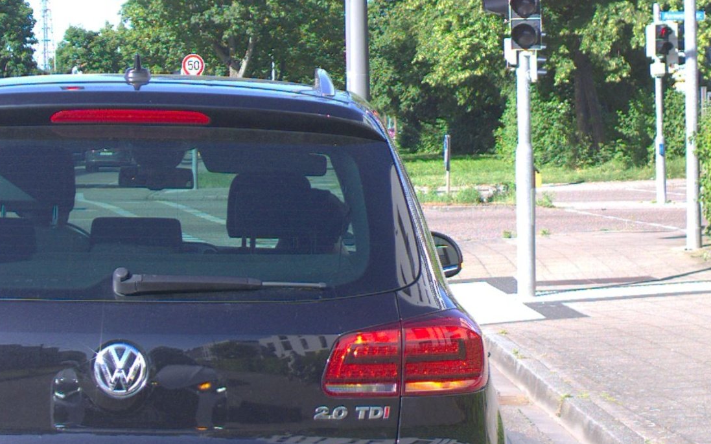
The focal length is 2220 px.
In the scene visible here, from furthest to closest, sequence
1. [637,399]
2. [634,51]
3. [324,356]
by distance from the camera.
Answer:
[634,51]
[637,399]
[324,356]

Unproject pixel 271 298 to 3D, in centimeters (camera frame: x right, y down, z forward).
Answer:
(-18, 16, 475)

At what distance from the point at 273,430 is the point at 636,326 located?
11820 millimetres

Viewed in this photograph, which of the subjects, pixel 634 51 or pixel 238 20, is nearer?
pixel 634 51

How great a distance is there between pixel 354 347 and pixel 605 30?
4499cm

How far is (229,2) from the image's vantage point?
68.8 metres

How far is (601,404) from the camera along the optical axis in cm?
1172

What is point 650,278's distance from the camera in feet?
71.3

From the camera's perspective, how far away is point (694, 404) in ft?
38.6

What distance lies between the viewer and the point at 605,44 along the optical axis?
49302 millimetres

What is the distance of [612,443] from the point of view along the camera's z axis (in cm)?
1096

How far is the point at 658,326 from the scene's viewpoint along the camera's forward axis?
1625 centimetres

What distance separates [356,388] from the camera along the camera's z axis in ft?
15.5

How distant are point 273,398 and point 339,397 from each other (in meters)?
0.14

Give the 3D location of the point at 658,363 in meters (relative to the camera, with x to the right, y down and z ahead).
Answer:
(1.85, 0.86, 13.68)

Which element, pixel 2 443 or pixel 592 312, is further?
pixel 592 312

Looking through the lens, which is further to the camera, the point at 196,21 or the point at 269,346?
the point at 196,21

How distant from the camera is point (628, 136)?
52.8 meters

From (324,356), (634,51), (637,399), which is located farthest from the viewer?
(634,51)

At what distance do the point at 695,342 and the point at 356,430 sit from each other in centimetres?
1048

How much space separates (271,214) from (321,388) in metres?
0.39

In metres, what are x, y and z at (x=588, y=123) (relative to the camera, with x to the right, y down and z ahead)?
(5.91, -2.50, 56.58)

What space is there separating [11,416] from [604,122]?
47833mm
